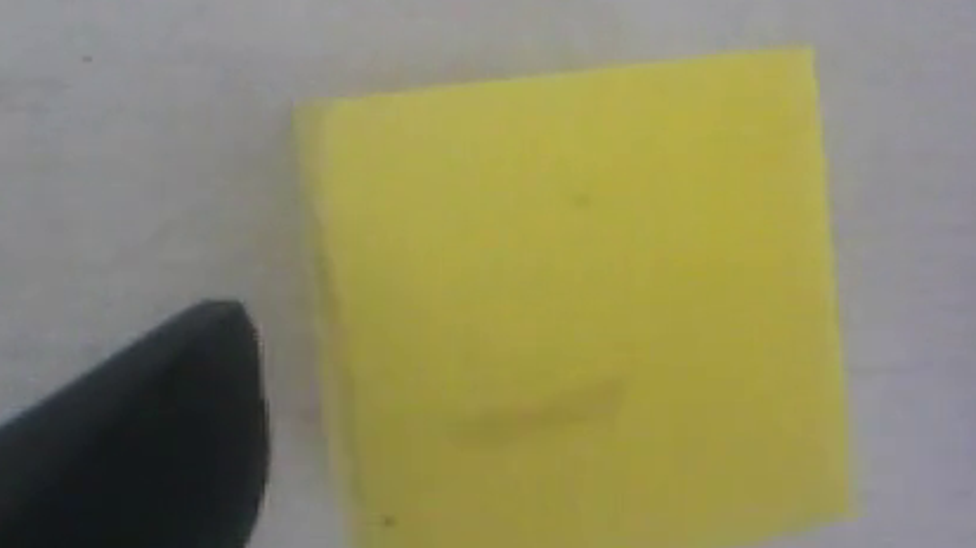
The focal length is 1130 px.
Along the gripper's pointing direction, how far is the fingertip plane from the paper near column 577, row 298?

1.1 centimeters

